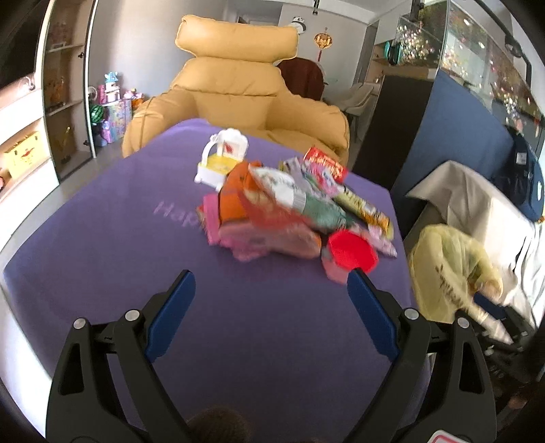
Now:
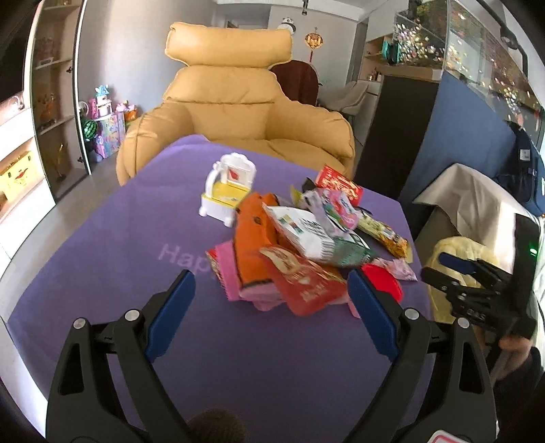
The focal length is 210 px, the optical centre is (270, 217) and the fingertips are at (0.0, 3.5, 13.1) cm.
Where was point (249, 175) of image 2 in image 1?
[241, 148]
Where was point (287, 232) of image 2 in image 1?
[264, 182]
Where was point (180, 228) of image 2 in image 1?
[176, 190]
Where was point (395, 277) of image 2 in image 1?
[371, 246]
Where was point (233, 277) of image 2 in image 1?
[215, 221]
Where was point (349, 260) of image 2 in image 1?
[323, 219]
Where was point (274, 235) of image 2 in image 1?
[254, 188]
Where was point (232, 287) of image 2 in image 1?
[213, 231]
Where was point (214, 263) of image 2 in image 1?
[202, 216]
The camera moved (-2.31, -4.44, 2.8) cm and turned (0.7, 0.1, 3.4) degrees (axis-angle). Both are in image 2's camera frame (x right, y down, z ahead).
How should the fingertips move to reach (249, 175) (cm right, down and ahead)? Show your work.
Same point in image 1: (241, 148)
Lens distortion: too large to triangulate
Estimated depth: about 30.5 cm
Right of the camera: about -3.1 cm
Down from the camera: about -6.3 cm
From the fingertips = (right, down, depth) - fingertips = (-3.1, -6.3, 30.5) - (0.0, 3.5, 13.1) = (-3.1, -9.8, 17.4) cm
Between the fingers? no
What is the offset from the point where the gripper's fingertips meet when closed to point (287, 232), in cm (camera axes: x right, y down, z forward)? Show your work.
Same point in image 1: (264, 182)
Lens distortion: small
Corrected for the turn = (264, 182) rotated by (-0.7, -0.1, -3.4) degrees = (262, 185)
Parallax in y = 185 - 232 = -47 px
Pixels from centre = 185 - 217 = -32 px
Depth = (focal length * move down - pixels from centre * move ahead) / parallax = (210 * (-4.44) - (-32) * 2.8) / (-47) = (-932.4 - (-89.6)) / (-47) = -842.8 / (-47) = 17.9 cm
Right of the camera = (x - centre x) * depth / focal length = (287 - 270) * 17.9 / 210 = 1.4 cm
Down from the camera = (y - centre y) * depth / focal length = (232 - 217) * 17.9 / 210 = 1.3 cm
From the fingertips = (right, down, depth) - fingertips = (1.4, 1.3, 17.9) - (0.0, 3.5, 13.1) = (1.4, -2.2, 4.8) cm
Between the fingers? no
